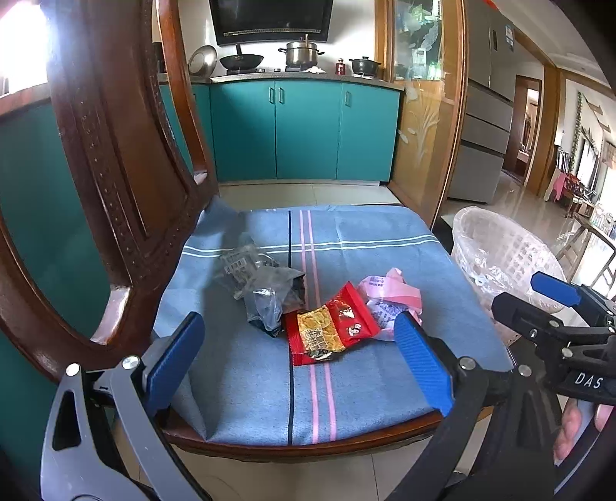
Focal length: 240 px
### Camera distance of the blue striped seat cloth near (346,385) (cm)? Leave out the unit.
18.9

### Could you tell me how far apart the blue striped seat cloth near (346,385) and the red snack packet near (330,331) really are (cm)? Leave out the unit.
5.6

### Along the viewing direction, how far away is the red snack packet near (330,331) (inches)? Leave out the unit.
8.6

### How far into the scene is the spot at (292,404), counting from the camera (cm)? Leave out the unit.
17.4

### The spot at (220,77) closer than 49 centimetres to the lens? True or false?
False.

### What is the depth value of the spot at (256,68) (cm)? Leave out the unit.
133.2

